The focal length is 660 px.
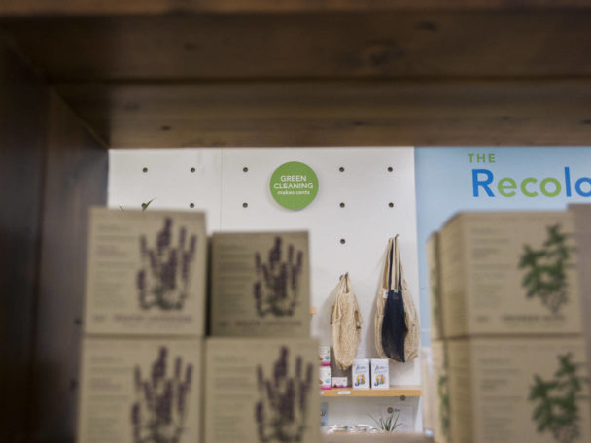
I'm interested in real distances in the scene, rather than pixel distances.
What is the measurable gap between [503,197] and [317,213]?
138 cm

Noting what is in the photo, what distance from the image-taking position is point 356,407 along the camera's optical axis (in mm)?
4698

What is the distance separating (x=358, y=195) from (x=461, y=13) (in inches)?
167

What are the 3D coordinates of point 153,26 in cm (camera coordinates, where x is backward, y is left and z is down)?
(-72, 16, -22)

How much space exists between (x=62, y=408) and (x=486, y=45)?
72cm

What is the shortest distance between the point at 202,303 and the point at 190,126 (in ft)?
1.23

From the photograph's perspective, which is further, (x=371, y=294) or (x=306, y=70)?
(x=371, y=294)

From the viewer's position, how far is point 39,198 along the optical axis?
33.0 inches

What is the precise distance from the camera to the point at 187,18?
0.70 m

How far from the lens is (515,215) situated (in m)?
0.77

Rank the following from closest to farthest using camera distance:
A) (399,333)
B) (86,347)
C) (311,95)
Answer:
(86,347), (311,95), (399,333)

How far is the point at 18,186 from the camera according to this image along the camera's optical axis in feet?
2.57

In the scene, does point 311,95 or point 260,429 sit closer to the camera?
point 260,429

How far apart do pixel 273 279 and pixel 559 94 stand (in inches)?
18.8

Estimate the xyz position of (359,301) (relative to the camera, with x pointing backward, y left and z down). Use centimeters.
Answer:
(-481, -46, 58)

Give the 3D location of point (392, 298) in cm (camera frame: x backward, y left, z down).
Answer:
(-461, -67, 53)

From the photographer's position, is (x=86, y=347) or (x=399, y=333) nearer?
(x=86, y=347)

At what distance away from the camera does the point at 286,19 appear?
0.71 metres

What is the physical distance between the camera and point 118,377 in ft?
2.38

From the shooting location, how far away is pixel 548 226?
774mm

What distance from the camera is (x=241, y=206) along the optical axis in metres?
4.96

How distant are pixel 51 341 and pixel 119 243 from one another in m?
0.21

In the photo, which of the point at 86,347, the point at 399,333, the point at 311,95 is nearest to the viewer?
the point at 86,347
